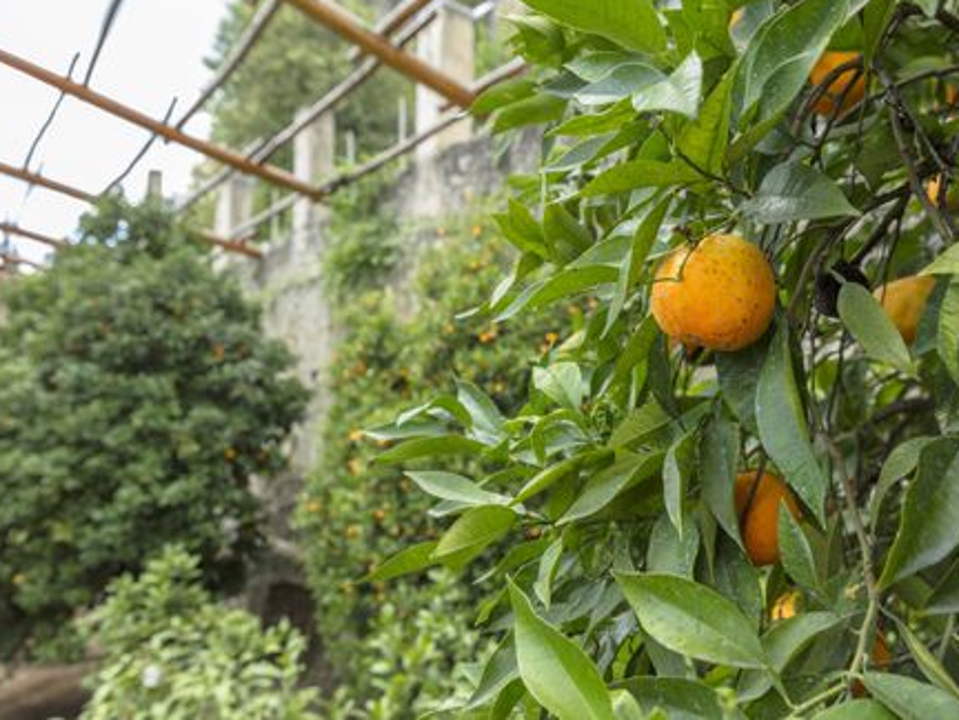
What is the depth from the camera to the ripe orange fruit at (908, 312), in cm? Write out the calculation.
Opposite edges: (907, 275), (907, 343)
Physical size across the view: about 4.2 cm
Size in the image = 343 - 275 = 68 px
Focal length: about 790 px
Distance = focal length * physical size / size in the image = 790 * 4.2 / 68 = 48.8 cm
